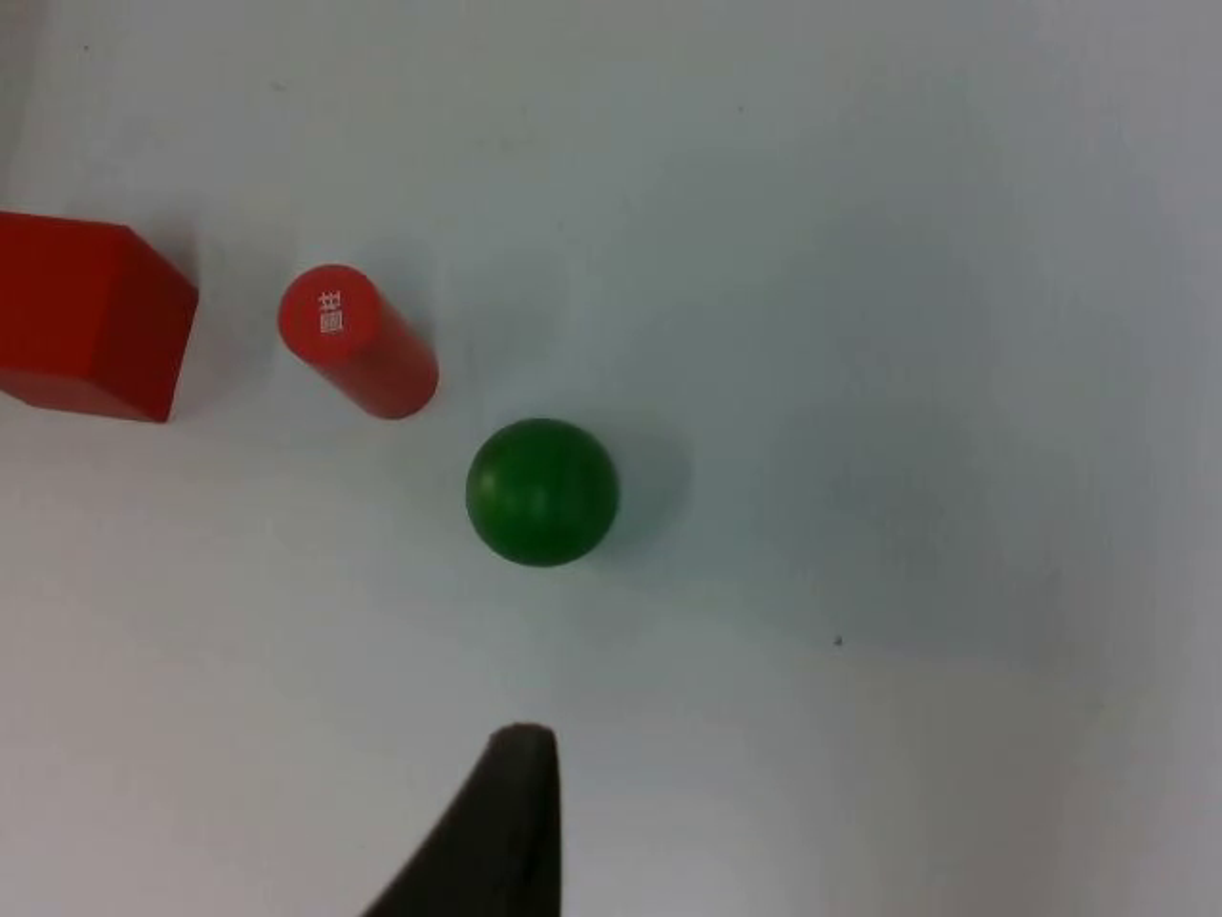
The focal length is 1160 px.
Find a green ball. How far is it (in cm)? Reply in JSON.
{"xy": [545, 490], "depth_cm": 32.1}
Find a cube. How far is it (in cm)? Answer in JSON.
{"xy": [86, 316], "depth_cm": 33.7}
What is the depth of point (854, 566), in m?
0.35
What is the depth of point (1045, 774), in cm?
32.6
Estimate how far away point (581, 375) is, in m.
0.37
